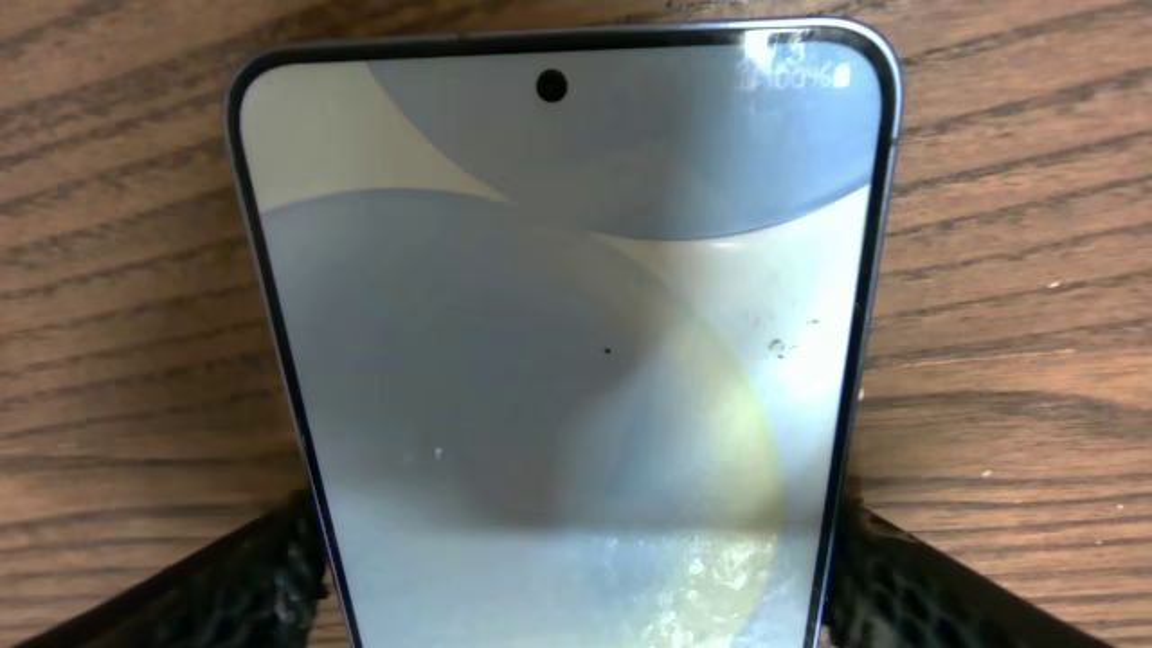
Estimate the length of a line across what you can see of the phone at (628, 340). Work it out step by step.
Real size ≈ 7.6 cm
Edges: (280, 355), (865, 330)
Apparent size = √((865 − 280)² + (355 − 330)²) = 586 px
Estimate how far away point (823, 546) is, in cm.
8.8
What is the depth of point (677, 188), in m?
0.07
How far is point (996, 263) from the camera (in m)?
0.08
